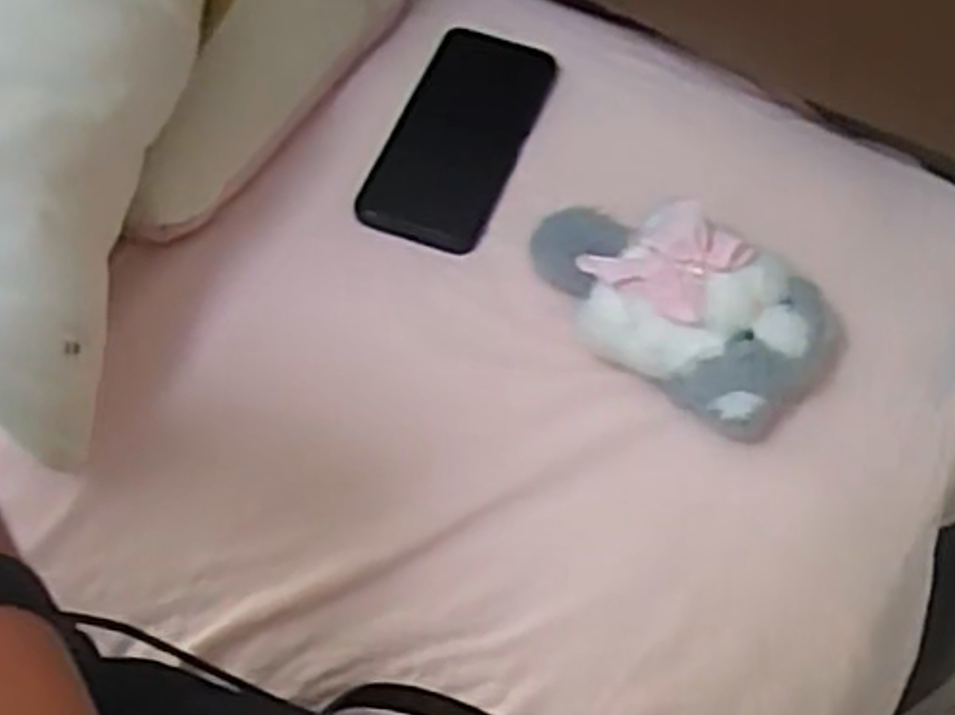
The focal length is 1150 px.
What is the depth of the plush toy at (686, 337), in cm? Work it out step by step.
Opposite edges: (548, 214), (818, 389)
Physical size across the view ≈ 18.0 cm
Size in pixels = √((818 - 548)² + (389 - 214)²) = 322 px
Distance from the camera = focal length · physical size / size in pixels = 1150 · 18.0 / 322 = 64.3 cm
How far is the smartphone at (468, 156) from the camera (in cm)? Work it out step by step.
Opposite edges: (505, 38), (406, 242)
Physical size across the view ≈ 14.4 cm
Size in pixels = √((505 - 406)² + (242 - 38)²) = 227 px
Distance from the camera = focal length · physical size / size in pixels = 1150 · 14.4 / 227 = 73.0 cm
